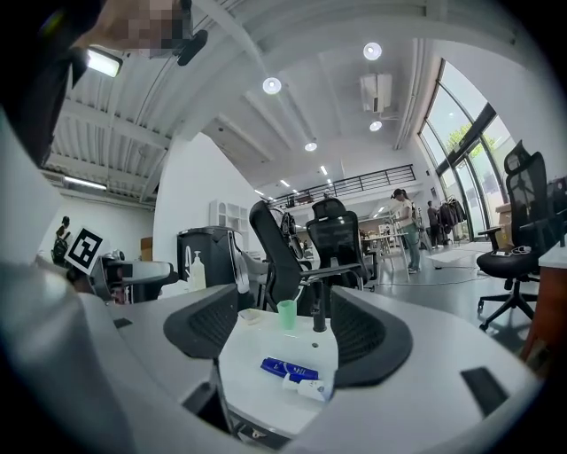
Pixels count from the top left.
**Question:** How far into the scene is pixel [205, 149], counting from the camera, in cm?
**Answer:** 270.9

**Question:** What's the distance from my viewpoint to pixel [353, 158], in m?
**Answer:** 5.265

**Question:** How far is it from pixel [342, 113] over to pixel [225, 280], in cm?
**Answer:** 611.5

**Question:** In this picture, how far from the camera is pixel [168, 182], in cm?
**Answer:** 125.7

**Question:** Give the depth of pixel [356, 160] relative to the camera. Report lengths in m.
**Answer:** 5.240

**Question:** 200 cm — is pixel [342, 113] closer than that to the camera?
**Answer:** nope

